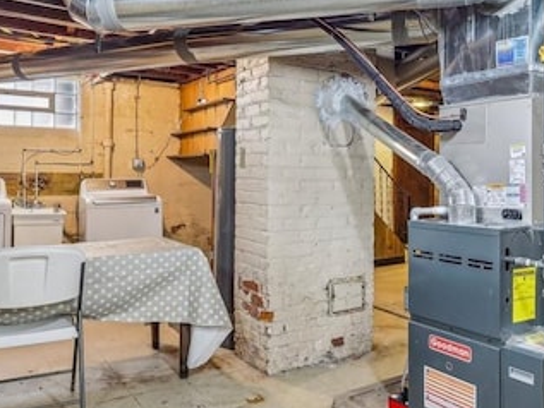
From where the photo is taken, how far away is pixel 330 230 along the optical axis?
3510 mm

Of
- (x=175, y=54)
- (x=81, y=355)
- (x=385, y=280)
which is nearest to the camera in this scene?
(x=81, y=355)

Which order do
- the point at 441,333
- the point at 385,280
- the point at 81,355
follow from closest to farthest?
the point at 441,333
the point at 81,355
the point at 385,280

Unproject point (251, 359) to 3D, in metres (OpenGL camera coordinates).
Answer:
(-0.12, -0.98, -3.52)

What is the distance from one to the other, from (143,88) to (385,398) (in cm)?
457

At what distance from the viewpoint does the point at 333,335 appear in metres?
3.55

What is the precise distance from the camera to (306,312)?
3445 mm

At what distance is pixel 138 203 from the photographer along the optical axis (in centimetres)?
550

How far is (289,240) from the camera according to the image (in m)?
3.36

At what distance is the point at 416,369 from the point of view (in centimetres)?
242

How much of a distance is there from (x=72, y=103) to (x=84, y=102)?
14 centimetres

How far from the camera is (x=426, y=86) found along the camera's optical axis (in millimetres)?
5967

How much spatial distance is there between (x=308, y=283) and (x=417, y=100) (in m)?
3.82

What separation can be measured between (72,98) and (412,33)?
4342mm

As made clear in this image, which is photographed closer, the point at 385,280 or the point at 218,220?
the point at 218,220

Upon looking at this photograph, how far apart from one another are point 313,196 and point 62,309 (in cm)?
155

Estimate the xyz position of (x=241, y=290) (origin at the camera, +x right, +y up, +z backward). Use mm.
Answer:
(-190, -563, -3605)

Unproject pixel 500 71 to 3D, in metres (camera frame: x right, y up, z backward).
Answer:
(0.94, 0.55, -2.11)

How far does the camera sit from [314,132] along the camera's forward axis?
11.3 feet

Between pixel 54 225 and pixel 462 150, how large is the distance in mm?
3978

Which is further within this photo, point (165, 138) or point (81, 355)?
point (165, 138)

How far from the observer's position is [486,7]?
6.95 ft

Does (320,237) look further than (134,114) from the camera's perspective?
No
